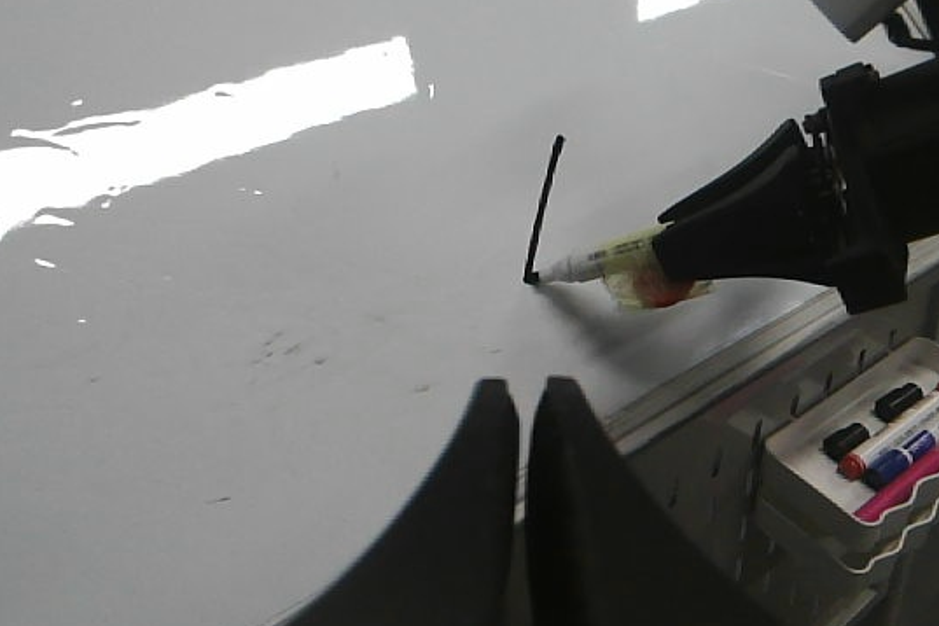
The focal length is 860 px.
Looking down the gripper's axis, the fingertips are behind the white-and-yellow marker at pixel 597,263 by 246 millimeters.
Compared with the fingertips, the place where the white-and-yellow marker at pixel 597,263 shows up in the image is higher.
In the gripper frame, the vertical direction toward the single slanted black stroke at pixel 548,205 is down.
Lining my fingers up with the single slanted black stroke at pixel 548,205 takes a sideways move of 15 millimeters right.
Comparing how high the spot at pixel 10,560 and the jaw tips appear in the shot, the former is lower.
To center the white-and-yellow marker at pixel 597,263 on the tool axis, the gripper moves 35 millimeters right and 88 millimeters down.
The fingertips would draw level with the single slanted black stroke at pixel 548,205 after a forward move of 294 millimeters.
